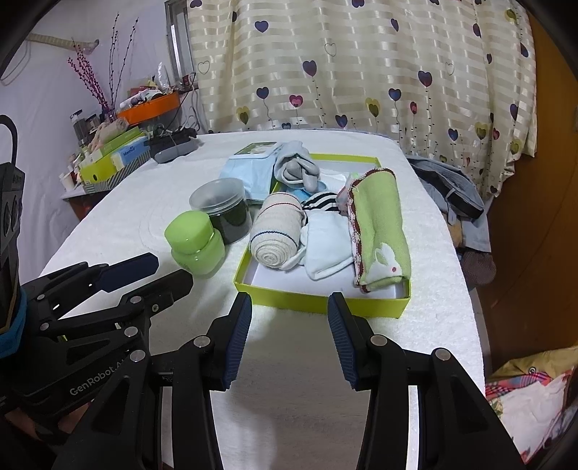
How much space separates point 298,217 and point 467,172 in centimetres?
90.9

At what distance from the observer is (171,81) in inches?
28.19

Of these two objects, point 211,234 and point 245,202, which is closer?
point 211,234

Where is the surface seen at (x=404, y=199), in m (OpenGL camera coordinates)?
(0.181, 0.067, -0.308)

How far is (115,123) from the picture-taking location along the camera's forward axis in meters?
0.566

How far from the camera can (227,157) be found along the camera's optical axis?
0.493 meters

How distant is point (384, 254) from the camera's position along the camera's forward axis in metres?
0.166

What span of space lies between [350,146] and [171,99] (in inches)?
31.64

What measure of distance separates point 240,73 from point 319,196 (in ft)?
2.232

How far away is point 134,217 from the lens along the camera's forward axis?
1.151 ft

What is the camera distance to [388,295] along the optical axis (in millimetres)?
195

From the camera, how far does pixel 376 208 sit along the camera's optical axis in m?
0.188

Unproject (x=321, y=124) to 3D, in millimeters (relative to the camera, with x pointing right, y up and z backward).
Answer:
(130, 448, -760)

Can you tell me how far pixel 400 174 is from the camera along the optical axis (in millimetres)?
368

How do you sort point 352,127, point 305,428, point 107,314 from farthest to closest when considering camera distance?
point 352,127, point 305,428, point 107,314

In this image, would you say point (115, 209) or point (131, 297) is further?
point (115, 209)

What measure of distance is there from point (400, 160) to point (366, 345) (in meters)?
0.459
